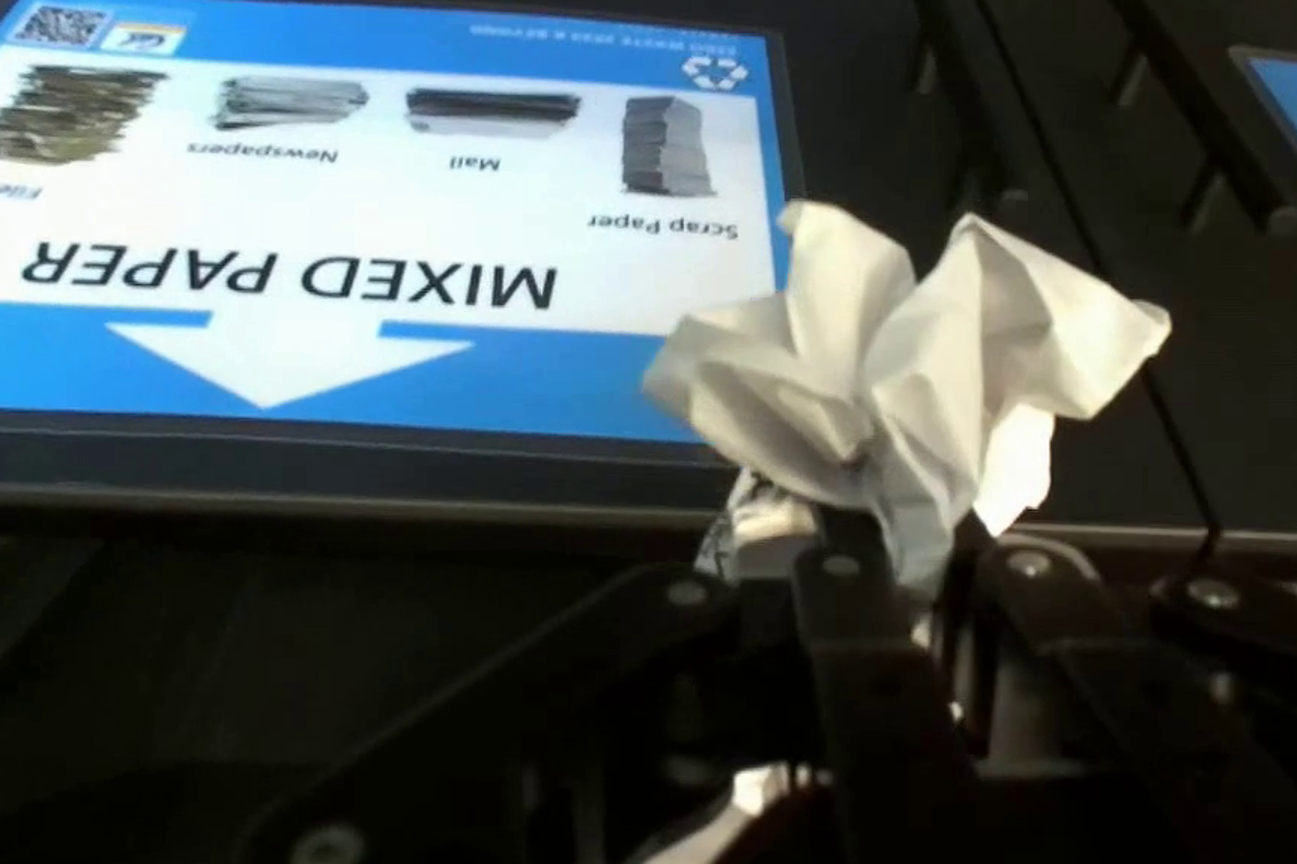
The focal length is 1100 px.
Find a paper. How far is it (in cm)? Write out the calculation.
Location: (870, 385)
Edges: (796, 494), (1000, 230)
Size in the image = √((1000 - 796)² + (494 - 230)²) = 334 px
Physical size ≈ 4.6 cm
Distance from the camera = focal length · physical size / size in the image = 1100 · 4.6 / 334 = 15.1 cm
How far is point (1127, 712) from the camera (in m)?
0.10
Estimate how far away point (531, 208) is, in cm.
34.3
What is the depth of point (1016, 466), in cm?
14.8
